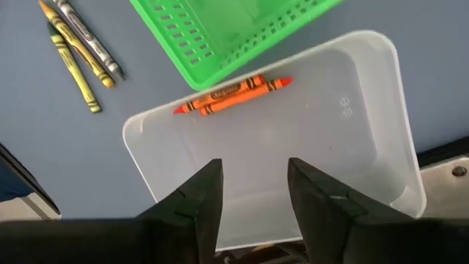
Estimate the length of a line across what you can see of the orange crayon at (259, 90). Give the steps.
True span ≈ 8.6 cm
Edges: (200, 112), (292, 78)
Span in the image = √((292 - 200)² + (112 - 78)²) = 98 px
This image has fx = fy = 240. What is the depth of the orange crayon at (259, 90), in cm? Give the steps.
Depth = focal length × true span / span in the image = 240 × 8.6 / 98 = 21.1 cm
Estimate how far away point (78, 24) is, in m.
0.211
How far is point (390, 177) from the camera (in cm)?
19.6
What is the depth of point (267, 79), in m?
0.202
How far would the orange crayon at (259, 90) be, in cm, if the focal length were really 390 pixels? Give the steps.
Depth = focal length × true span / span in the image = 390 × 8.6 / 98 = 34.2 cm
